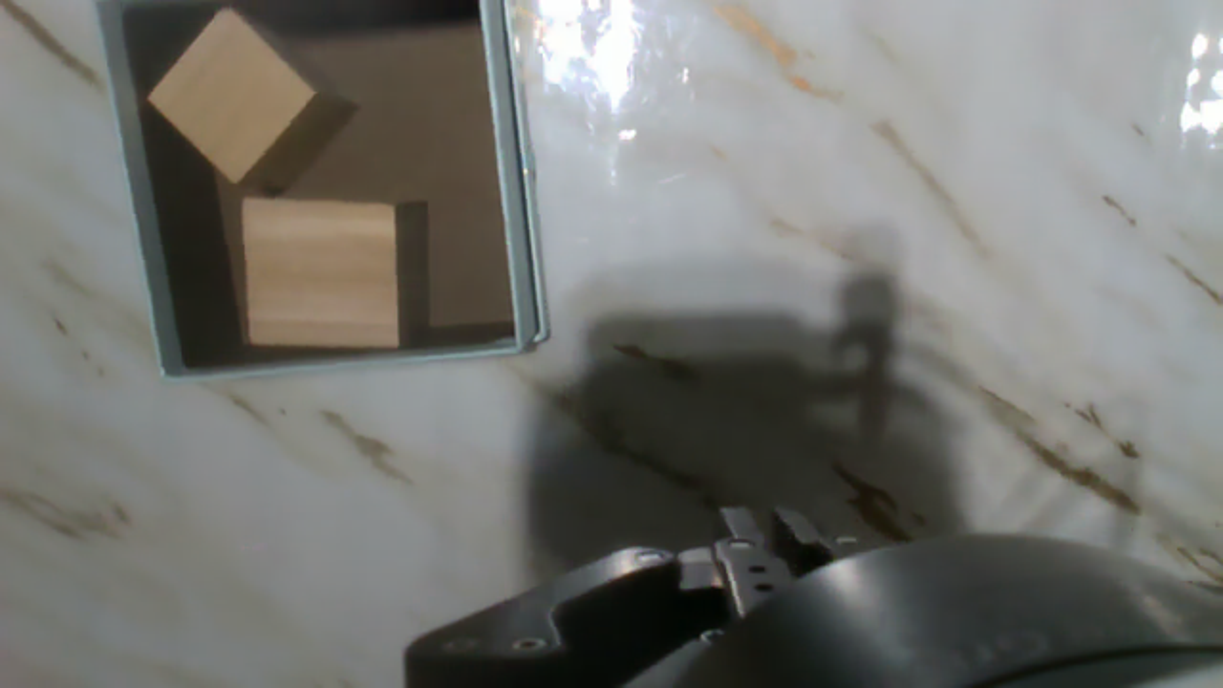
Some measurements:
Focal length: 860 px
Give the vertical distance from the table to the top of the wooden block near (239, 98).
around 5.6 centimeters
